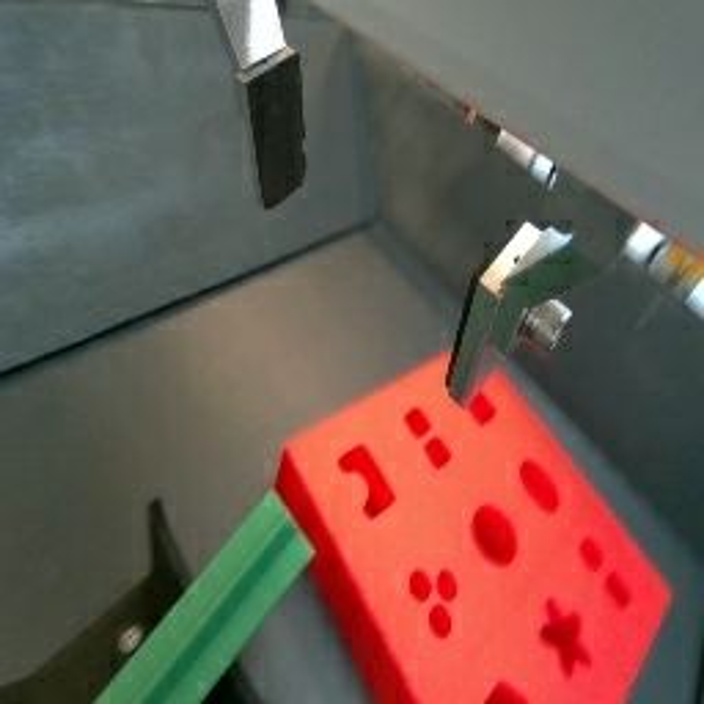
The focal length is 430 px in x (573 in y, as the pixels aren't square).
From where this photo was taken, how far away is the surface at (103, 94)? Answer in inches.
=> 14.7 in
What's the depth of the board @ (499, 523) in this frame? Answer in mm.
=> 337 mm
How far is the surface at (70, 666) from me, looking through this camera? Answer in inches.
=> 9.5 in
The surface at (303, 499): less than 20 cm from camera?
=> no
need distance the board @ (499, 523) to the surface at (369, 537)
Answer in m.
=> 0.115 m
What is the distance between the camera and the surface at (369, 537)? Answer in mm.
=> 290 mm
